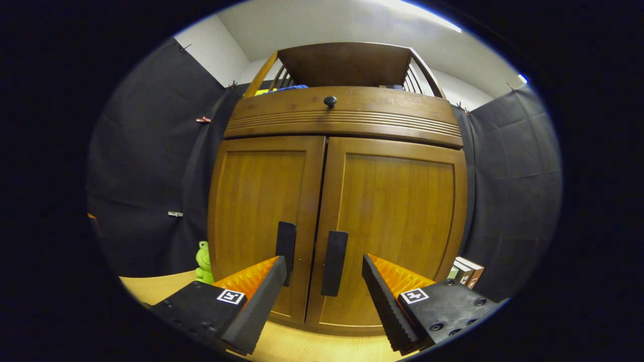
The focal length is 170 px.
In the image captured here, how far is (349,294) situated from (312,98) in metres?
0.476

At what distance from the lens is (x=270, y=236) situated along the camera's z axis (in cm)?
28.6

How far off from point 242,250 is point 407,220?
0.338 meters

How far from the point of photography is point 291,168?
29.9 centimetres

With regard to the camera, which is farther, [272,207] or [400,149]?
[272,207]

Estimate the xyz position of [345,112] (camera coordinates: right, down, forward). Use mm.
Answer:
(45, -168, 296)

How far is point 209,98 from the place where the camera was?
77.2 cm

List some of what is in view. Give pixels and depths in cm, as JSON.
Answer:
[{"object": "shoe cabinet", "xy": [341, 221], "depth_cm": 26.4}]

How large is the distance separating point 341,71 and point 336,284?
0.901 m

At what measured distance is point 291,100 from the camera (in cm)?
32.9

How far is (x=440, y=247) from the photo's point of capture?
215 millimetres

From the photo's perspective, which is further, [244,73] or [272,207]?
[244,73]

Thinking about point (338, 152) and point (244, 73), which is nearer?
point (338, 152)

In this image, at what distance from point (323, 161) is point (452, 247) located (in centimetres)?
31.6

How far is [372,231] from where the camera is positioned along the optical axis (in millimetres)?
251

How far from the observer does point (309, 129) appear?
0.302 m

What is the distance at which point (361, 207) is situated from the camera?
0.857ft

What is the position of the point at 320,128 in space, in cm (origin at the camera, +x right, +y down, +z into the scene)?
(-0.5, -12.5, 29.8)
